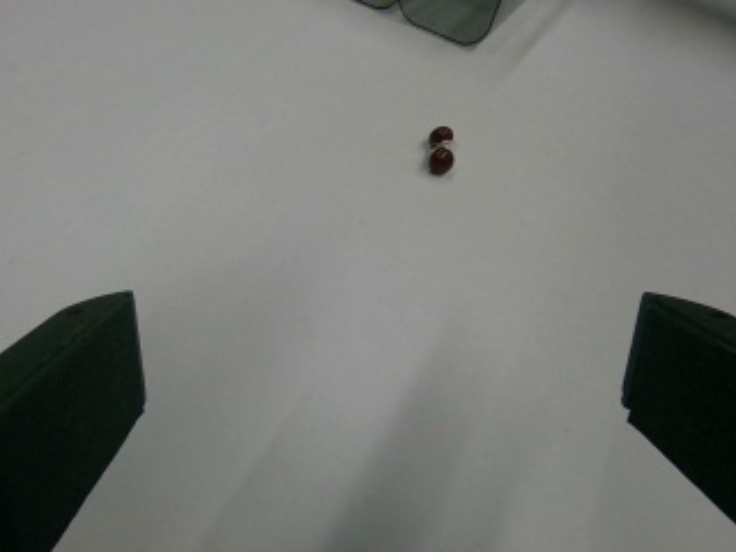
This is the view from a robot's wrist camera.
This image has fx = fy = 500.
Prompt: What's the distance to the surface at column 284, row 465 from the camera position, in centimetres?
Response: 13.9cm

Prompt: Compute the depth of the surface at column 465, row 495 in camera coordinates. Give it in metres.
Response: 0.144m

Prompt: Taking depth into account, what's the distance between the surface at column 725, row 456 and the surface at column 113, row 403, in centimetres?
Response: 9.2cm

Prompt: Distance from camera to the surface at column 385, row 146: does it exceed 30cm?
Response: No

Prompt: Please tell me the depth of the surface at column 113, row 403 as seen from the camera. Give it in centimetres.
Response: 7.8cm

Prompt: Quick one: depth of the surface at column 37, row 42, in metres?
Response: 0.236m

